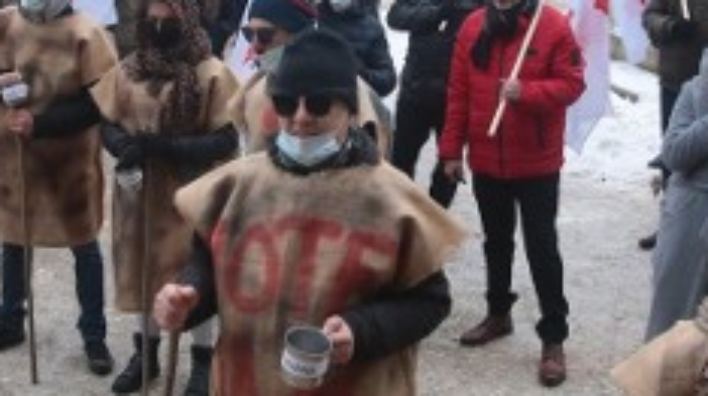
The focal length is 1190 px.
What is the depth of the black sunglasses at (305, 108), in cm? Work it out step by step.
Opposite edges: (273, 110), (340, 107)
Real size ≈ 17.0 cm
Size in the image = √((340 − 273)² + (110 − 107)²) = 67 px
Depth = focal length × real size / size in the image = 1190 × 17.0 / 67 = 301.9 cm
